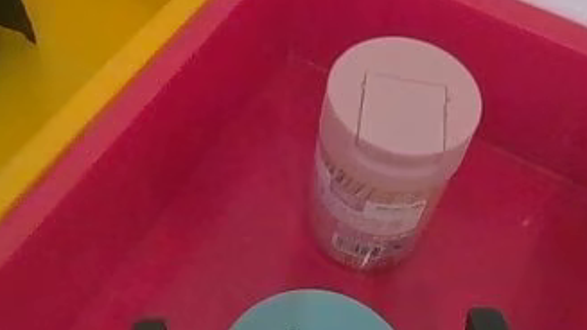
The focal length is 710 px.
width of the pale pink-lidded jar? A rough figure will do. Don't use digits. four centimetres
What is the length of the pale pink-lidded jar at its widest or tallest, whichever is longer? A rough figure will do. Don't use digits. nine centimetres
